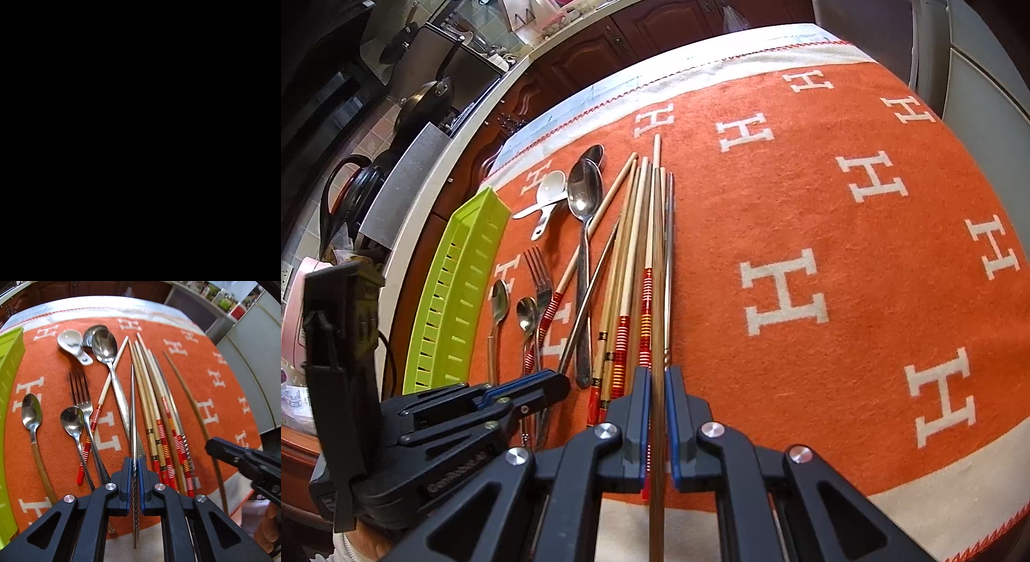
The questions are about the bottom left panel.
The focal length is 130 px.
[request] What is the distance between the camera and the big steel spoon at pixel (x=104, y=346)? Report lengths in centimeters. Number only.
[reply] 16.4
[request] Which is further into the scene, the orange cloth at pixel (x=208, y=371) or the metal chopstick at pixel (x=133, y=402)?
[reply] orange cloth
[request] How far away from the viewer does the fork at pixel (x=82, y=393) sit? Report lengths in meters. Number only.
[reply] 0.145
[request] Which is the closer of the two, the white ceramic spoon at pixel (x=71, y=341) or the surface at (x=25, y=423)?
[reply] surface at (x=25, y=423)
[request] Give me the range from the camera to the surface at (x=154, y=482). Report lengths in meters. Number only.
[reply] 0.083
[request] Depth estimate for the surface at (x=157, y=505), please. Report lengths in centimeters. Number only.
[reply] 6.5
